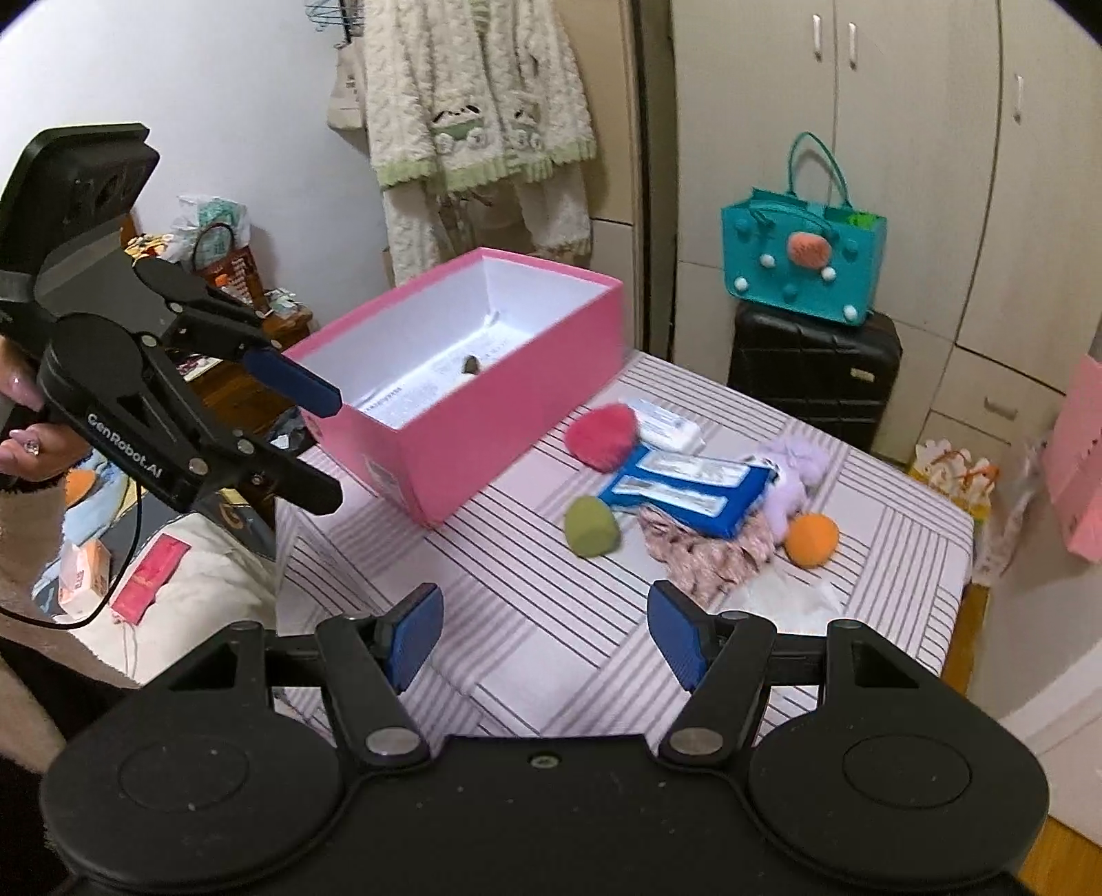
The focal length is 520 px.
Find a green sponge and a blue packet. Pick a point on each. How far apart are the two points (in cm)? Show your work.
Green sponge: at (591, 527), depth: about 35.9 cm
Blue packet: at (689, 489), depth: about 36.8 cm
Offset across the image: about 7.8 cm
Depth offset = 36.8 - 35.9 = 0.9 cm
Straight-line distance = sqrt(offset across the image^2 + depth offset^2) = sqrt(7.8^2 + 0.9^2) = 7.9 cm
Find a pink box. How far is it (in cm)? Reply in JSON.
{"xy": [481, 441], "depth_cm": 40.6}
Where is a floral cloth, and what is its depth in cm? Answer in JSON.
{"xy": [696, 551], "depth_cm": 33.1}
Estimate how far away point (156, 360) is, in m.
0.147
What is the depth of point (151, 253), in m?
0.849
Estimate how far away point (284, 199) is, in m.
1.213
